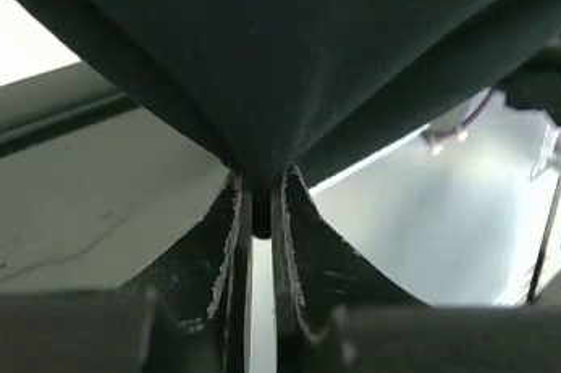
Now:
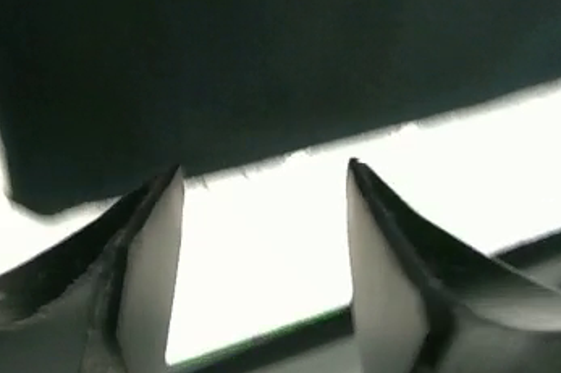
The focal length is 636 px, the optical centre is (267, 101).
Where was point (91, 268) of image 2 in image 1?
on the gripper
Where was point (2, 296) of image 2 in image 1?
on the gripper
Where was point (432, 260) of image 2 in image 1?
on the gripper
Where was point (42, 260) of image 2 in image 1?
on the gripper
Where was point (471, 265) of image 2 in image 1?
on the gripper
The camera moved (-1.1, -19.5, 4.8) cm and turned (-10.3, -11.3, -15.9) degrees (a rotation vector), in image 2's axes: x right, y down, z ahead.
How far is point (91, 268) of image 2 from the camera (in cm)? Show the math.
Same point in image 1: it moves with the camera, so can't triangulate
Estimated depth ~ 8.6 cm
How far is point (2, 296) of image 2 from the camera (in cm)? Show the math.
Same point in image 1: it moves with the camera, so can't triangulate
Estimated depth ~ 7.5 cm
